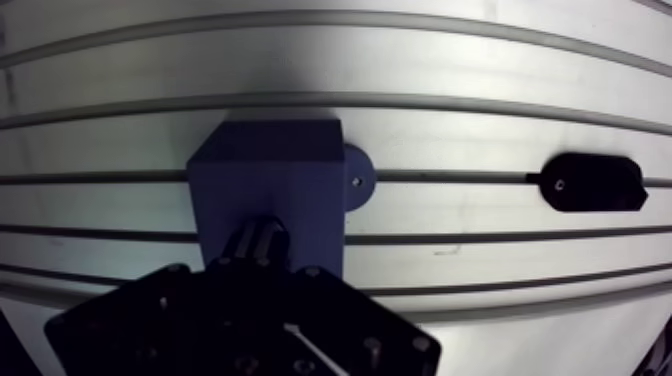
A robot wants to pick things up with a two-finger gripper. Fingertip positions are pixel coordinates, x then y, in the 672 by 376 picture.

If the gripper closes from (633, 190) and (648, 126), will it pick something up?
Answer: No

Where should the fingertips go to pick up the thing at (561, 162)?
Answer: [[588, 213], [602, 147]]

